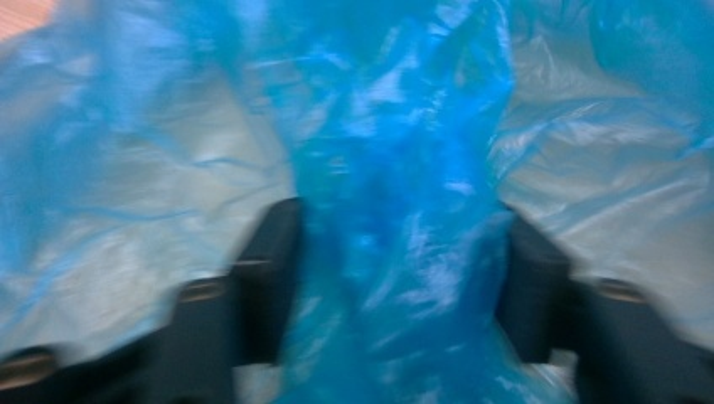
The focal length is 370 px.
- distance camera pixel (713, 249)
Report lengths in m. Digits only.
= 0.121
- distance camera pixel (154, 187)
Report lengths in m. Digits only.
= 0.102
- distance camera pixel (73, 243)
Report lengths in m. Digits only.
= 0.097
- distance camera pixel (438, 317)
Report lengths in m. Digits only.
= 0.074
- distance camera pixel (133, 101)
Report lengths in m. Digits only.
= 0.116
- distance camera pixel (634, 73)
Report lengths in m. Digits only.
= 0.122
